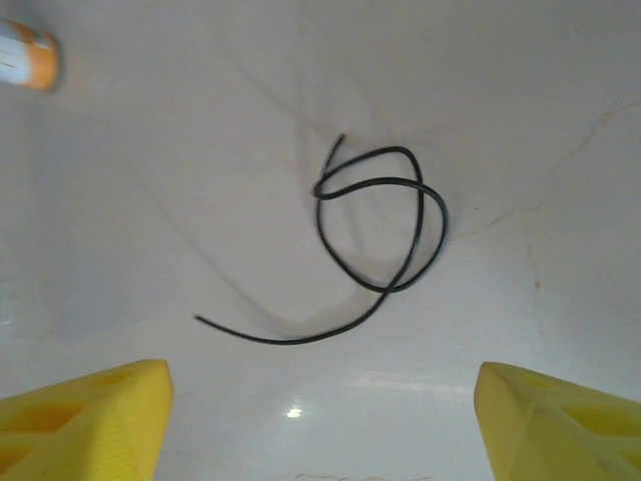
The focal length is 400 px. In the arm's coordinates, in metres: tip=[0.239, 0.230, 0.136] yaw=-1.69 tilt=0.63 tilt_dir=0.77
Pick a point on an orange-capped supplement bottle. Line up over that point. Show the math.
Orange-capped supplement bottle: at (30, 64)
Where the gripper would land: (444, 287)
Gap right in the picture ≈ -0.350 m
Gap up in the picture ≈ 0.166 m
Picture right, in the arm's axes = (cos(yaw), sin(yaw)) = (cos(-1.69), sin(-1.69)) = (-0.119, -0.993)
Picture up, in the arm's axes = (-sin(yaw), cos(yaw)) = (0.993, -0.119)
Move = gap right · picture right + gap up · picture up = -0.350 · (-0.119, -0.993) + 0.166 · (0.993, -0.119) = (0.206, 0.328) m
New position = tip + move = (0.239, 0.230) + (0.206, 0.328) = (0.445, 0.558) m
Length of the move = √(0.206² + 0.328²) = 0.387 m
Already lined up (within 0.02 m)? 0.387 ≥ 0.02, so no
